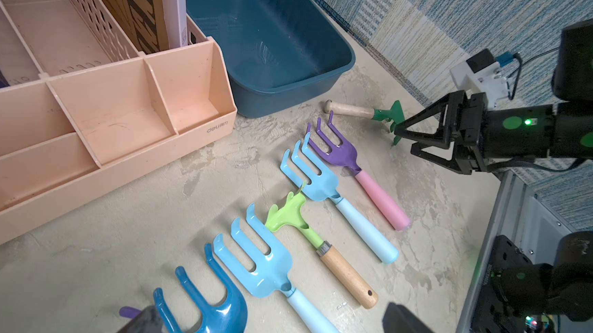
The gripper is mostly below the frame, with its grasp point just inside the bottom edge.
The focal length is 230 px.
The arm brings its fingertips to the storage box at pixel (107, 110) by translating the gripper 0.175 metres to the left, 0.047 metres up and 0.185 metres forward.
The lateral shift required before the jaws line up with the pale wooden handle at pixel (333, 259) is 0.070 metres to the right.
Seen from the camera, the pale wooden handle at pixel (333, 259) lies at a depth of 0.281 metres.
